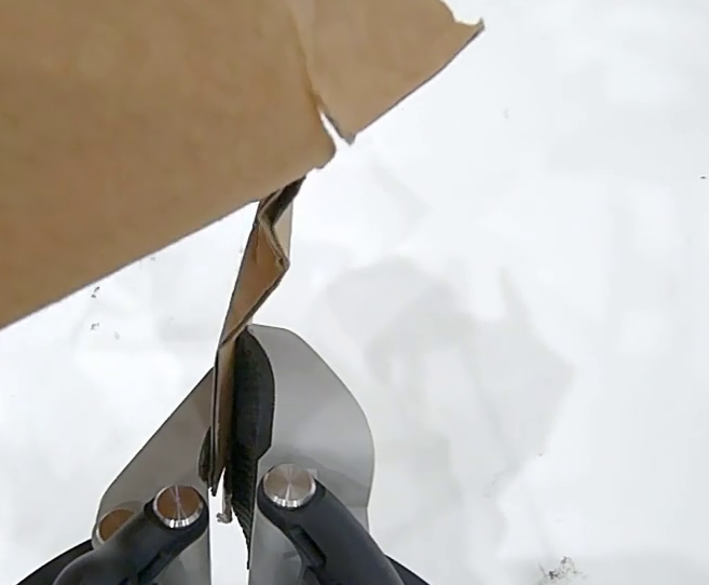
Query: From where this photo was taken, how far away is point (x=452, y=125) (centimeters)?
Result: 25.2cm
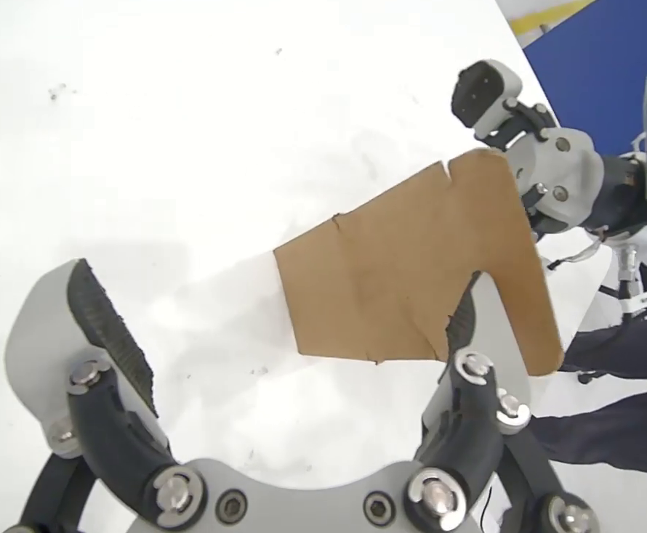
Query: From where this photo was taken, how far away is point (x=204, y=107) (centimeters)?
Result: 24.8cm
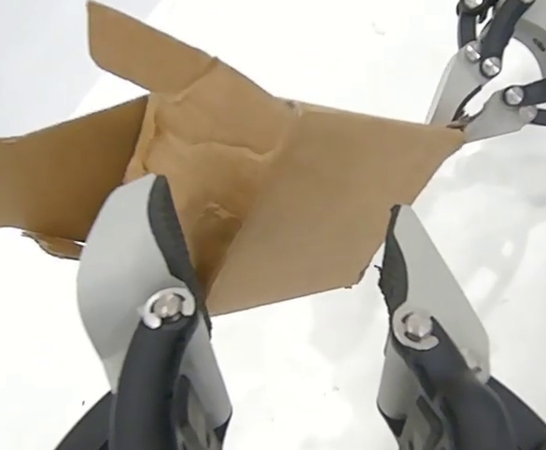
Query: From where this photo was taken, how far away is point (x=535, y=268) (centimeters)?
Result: 31.7cm
